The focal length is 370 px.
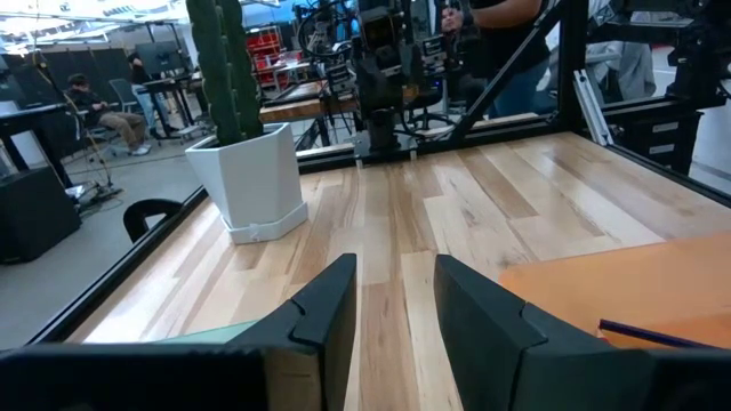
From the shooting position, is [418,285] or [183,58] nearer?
[418,285]

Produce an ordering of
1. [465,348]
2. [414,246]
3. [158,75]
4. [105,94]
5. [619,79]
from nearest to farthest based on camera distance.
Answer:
[465,348]
[414,246]
[619,79]
[105,94]
[158,75]

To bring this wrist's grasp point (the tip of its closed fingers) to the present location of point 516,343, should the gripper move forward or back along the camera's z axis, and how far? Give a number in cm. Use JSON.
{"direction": "back", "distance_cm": 4.9}

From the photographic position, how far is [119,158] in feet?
17.484

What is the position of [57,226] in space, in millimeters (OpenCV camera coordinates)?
(-2717, 157, 3203)

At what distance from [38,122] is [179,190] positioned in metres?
1.553

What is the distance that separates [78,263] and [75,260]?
78 millimetres

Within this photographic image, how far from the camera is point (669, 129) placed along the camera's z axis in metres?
0.703

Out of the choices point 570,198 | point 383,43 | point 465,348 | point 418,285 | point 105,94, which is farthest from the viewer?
point 105,94

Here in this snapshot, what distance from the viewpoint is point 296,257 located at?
18.32 inches

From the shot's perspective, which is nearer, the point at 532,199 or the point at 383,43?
the point at 532,199

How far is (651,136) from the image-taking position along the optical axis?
2.324 feet

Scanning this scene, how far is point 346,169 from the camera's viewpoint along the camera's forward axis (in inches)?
29.25

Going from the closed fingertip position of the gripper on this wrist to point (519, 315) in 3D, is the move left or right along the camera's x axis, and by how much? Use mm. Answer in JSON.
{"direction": "right", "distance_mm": 18}

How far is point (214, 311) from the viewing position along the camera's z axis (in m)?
0.392

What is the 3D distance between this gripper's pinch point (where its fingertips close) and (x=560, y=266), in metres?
0.197

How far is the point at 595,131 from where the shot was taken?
64.2 cm

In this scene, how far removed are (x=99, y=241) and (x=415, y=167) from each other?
3.308 metres

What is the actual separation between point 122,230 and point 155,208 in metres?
3.077

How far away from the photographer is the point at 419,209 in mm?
527

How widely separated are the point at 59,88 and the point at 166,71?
4.329 ft

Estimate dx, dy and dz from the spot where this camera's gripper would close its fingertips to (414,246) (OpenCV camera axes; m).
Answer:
(0.045, 0.025, 0.331)

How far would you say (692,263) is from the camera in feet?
0.851

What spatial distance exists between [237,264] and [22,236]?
3.513 m

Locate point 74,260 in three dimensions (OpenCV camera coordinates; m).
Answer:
(-2.219, 0.395, 2.770)

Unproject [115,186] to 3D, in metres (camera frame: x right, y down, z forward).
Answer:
(-3.006, -0.264, 4.374)

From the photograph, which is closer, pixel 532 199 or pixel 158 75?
pixel 532 199
